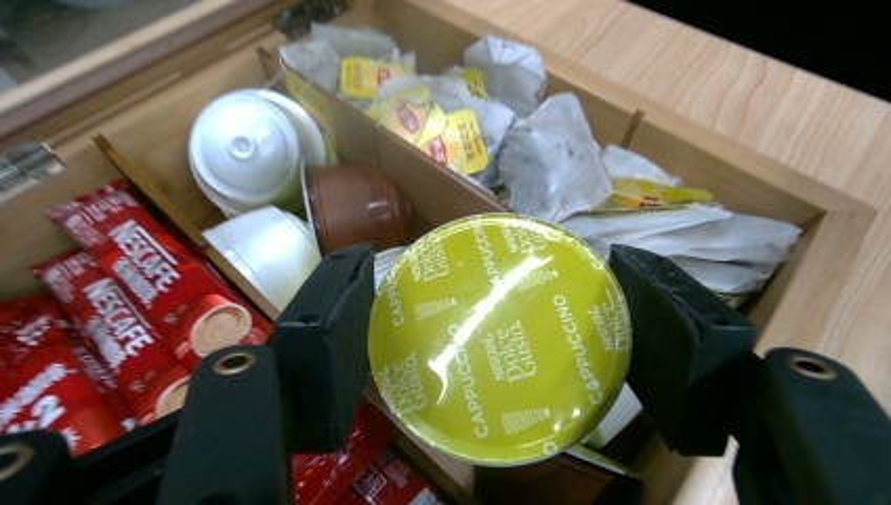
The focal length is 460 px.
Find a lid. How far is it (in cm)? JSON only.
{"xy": [499, 331], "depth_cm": 7.7}
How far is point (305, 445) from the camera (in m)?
0.072
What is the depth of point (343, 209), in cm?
15.4
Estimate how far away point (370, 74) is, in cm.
20.4
